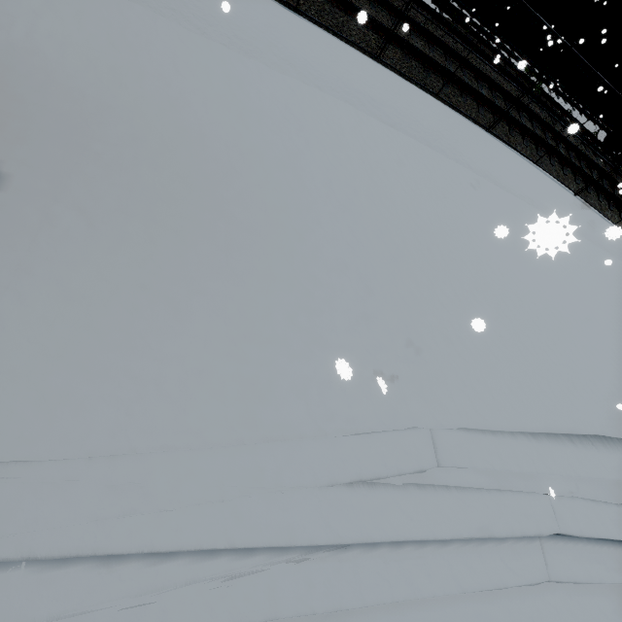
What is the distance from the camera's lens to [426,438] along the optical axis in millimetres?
2773

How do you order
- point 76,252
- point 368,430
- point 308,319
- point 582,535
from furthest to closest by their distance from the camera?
point 582,535
point 308,319
point 368,430
point 76,252

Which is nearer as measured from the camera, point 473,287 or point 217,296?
point 217,296

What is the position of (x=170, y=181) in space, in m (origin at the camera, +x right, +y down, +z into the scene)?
(-1.26, -1.17, 2.80)

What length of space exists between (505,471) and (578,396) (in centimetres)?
219

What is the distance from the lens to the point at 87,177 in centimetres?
246

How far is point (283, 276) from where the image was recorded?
291 centimetres

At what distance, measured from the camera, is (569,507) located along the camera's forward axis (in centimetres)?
322

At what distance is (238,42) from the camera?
4758 mm

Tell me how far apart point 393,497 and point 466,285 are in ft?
9.83

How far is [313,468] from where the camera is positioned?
7.27ft

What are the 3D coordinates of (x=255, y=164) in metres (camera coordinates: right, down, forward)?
(-0.61, -1.60, 3.41)

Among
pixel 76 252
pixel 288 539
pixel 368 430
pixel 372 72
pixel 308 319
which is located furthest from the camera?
pixel 372 72

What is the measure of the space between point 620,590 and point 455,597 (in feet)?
8.15

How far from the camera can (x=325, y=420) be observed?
8.06ft

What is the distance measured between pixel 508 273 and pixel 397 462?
390 centimetres

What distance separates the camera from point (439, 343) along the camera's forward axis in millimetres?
3479

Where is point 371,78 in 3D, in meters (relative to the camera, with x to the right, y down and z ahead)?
(1.27, -4.85, 6.48)

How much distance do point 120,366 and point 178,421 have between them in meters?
0.51

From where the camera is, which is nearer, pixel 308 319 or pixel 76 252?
pixel 76 252

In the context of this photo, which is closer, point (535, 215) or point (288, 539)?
point (288, 539)

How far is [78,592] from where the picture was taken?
162 cm

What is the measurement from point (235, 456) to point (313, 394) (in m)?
0.75
